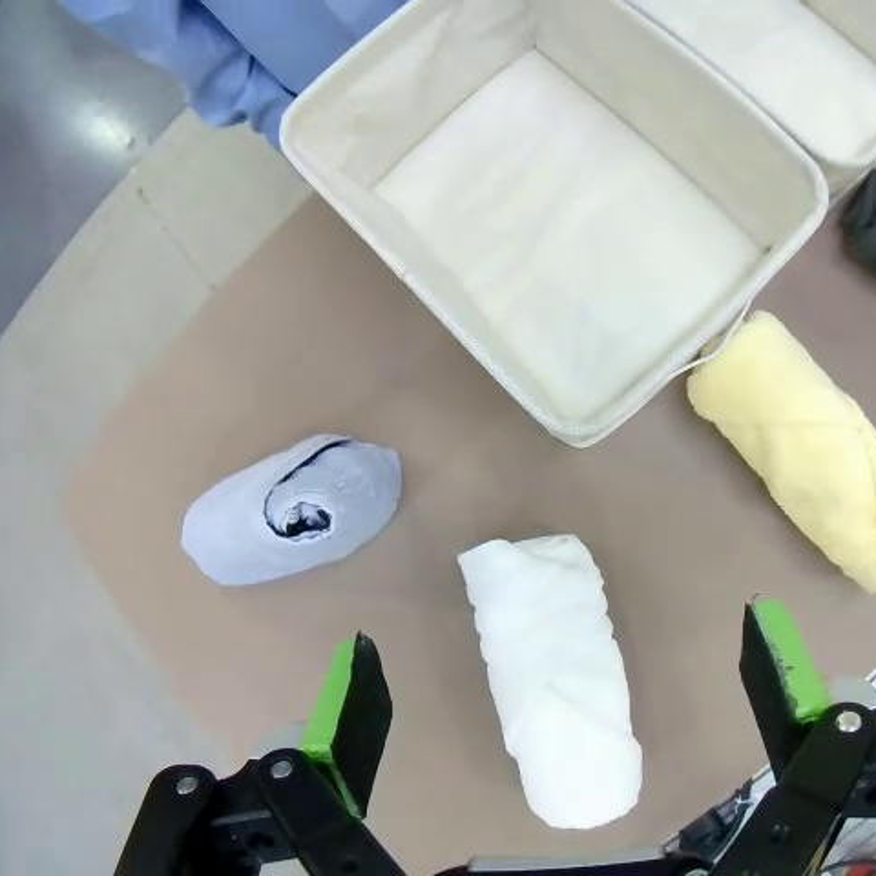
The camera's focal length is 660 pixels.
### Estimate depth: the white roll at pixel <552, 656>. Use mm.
Somewhere near 419 millimeters.

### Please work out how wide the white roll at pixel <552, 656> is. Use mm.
Something like 92 millimeters.

